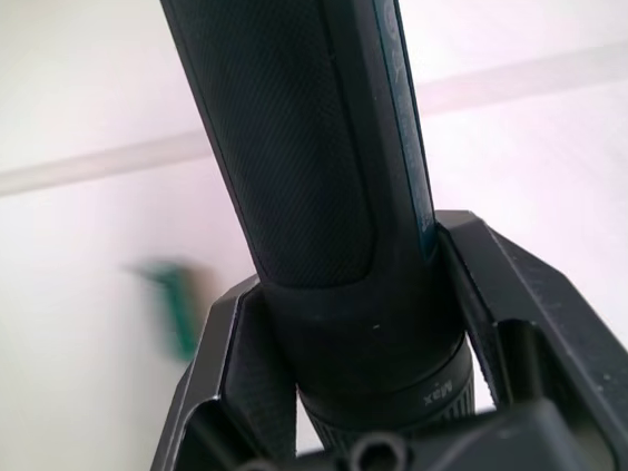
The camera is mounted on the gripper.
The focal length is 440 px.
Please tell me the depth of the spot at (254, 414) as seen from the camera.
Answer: 6.5 centimetres
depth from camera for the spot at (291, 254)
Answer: 6.8 centimetres
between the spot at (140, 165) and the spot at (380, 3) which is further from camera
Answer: the spot at (140, 165)
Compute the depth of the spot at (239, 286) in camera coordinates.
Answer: 8.4 centimetres
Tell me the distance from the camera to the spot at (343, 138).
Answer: 6.0 centimetres
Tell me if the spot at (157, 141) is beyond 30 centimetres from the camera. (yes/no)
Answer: no
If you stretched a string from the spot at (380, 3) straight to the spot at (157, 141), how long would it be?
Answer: 14.2 centimetres
